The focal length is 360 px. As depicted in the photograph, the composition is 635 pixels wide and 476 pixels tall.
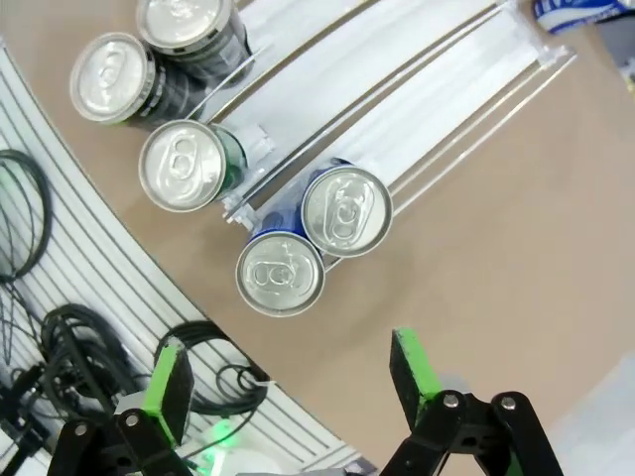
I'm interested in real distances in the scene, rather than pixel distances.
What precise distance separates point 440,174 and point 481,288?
0.444 feet

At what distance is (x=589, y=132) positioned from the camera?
331mm

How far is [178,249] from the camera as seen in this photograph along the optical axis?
1.111ft

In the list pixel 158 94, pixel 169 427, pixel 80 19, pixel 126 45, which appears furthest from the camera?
pixel 80 19

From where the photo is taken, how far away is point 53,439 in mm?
545

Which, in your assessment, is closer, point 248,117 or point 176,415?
point 176,415

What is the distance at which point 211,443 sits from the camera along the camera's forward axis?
1.737 ft

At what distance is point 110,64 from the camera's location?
0.162 metres

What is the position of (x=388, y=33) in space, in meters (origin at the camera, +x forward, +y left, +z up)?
(0.293, -0.066, 0.200)

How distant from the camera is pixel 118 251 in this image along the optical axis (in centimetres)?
48.0

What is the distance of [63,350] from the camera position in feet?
1.540

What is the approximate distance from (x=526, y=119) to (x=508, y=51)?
0.076 m

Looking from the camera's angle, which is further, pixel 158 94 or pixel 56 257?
pixel 56 257

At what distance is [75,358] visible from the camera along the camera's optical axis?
46.1 cm

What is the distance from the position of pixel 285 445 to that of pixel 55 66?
2.189 ft

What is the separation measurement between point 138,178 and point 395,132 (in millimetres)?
251

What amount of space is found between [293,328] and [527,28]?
1.378ft

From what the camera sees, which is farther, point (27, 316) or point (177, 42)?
point (27, 316)

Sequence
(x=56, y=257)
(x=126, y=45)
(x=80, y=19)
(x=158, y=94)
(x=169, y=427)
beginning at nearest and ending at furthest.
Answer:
(x=169, y=427)
(x=126, y=45)
(x=158, y=94)
(x=80, y=19)
(x=56, y=257)

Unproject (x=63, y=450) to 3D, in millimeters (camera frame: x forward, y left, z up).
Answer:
(68, 68, -55)

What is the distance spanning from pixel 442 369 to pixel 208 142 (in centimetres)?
35.2

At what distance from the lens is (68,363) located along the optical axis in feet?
1.596

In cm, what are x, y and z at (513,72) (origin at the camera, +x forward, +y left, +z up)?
(30.5, -20.3, 18.1)
